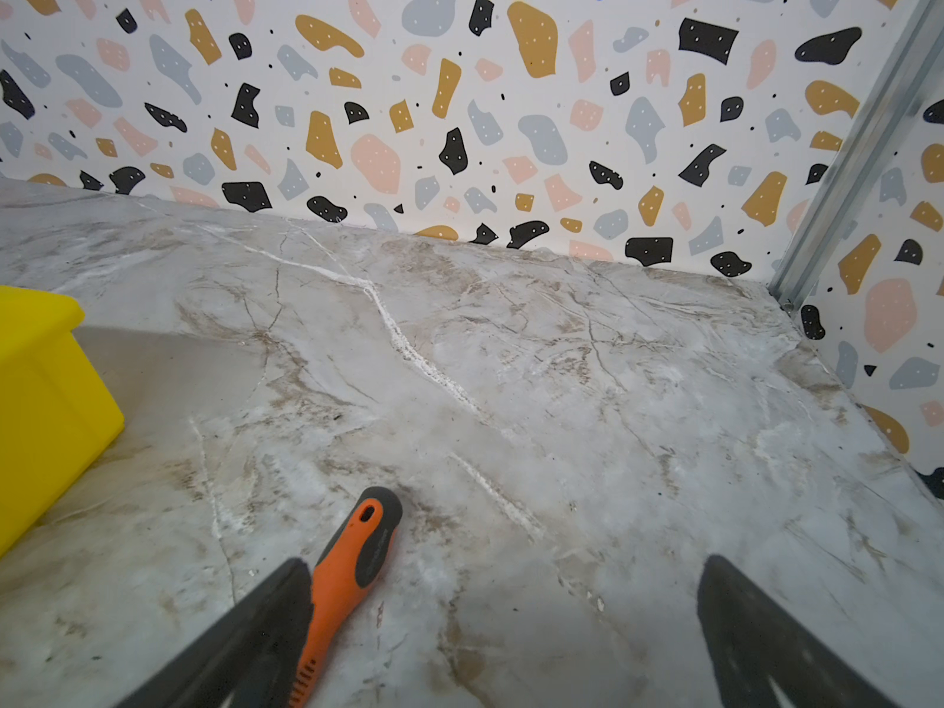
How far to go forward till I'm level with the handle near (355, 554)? 5.2 centimetres.
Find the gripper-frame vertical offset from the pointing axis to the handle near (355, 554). 5.8 centimetres down.
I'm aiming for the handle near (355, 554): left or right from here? Left.
